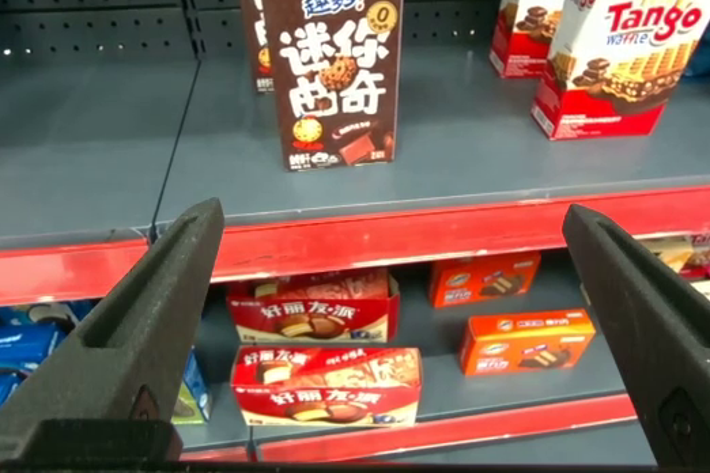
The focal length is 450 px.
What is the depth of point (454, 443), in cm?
69.0
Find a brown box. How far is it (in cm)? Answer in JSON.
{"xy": [318, 72], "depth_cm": 30.7}
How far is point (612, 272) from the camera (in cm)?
9.8
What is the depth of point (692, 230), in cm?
38.9
